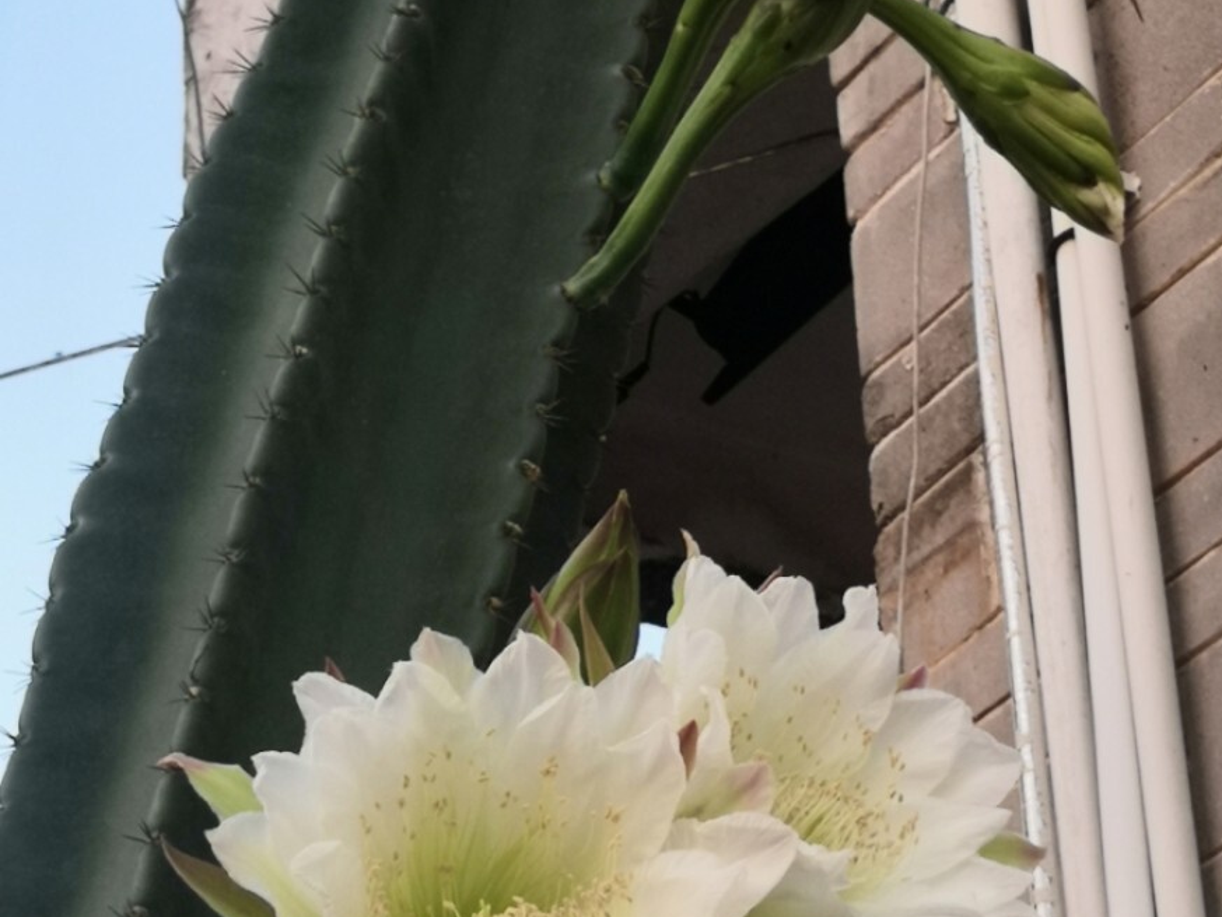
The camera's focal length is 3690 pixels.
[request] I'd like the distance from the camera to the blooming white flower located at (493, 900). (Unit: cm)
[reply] 91.5 cm, roughly.
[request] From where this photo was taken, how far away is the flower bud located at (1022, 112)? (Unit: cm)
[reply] Around 101.8 cm.
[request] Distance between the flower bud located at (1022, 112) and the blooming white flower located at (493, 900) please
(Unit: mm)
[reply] I get 268 mm.
